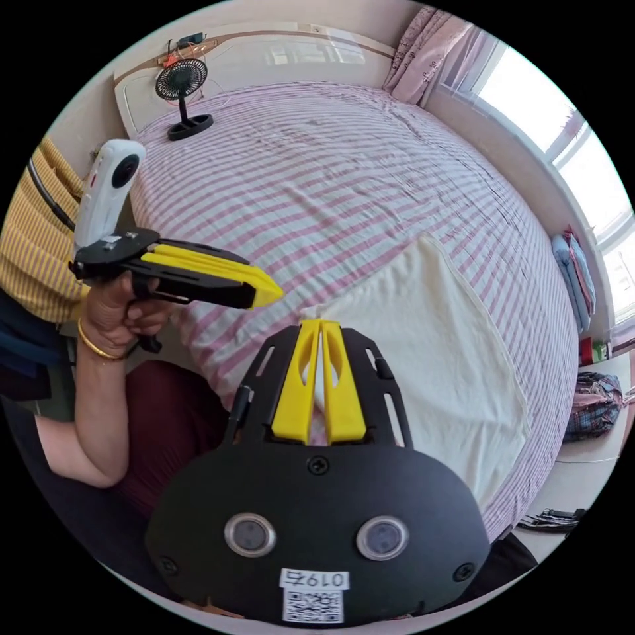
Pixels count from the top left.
Based on this photo, what's the distance between point (x=318, y=304) and point (x=230, y=215)? Answer in centimetres. Leave out the unit. 24.6
From the camera's point of view, is point (x=326, y=169) or point (x=301, y=309) farther away? point (x=326, y=169)
camera to point (x=449, y=319) distance pls
Answer in centimetres. Leave out the unit. 28.6
